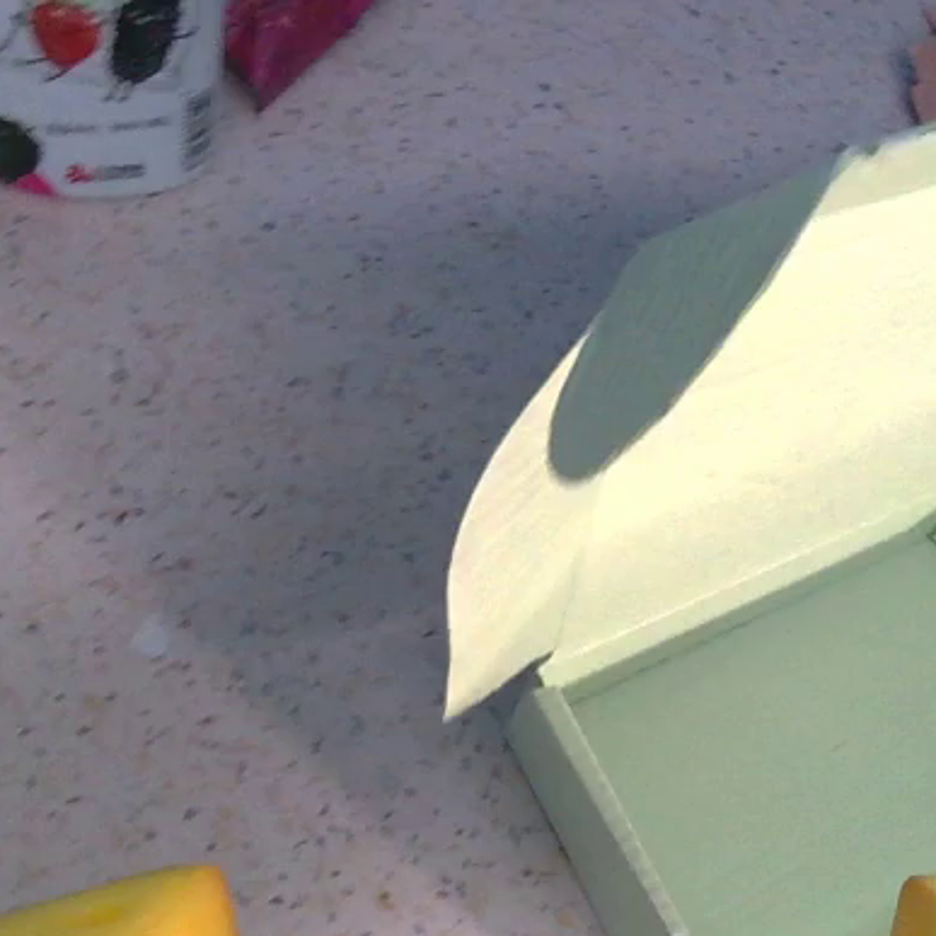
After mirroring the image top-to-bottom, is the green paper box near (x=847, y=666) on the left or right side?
Right

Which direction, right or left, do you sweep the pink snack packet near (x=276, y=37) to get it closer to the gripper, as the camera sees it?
Right

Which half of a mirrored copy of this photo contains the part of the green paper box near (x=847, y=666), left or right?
Left

